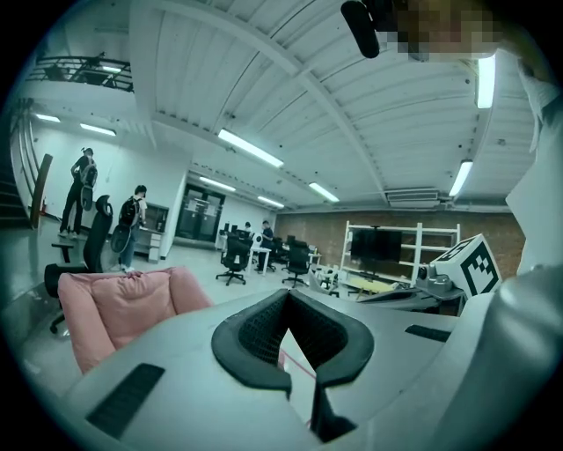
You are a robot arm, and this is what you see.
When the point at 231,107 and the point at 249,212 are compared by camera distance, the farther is the point at 249,212.
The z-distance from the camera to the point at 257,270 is 3.67 m.
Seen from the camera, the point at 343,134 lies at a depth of 1.79 m.
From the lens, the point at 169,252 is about 3.08 m away.
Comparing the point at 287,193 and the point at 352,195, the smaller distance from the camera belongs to the point at 352,195.
